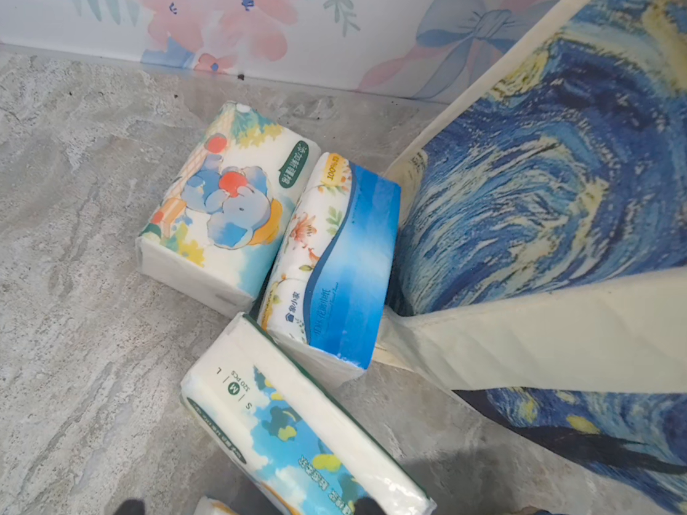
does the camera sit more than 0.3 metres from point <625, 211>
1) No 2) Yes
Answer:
1) No
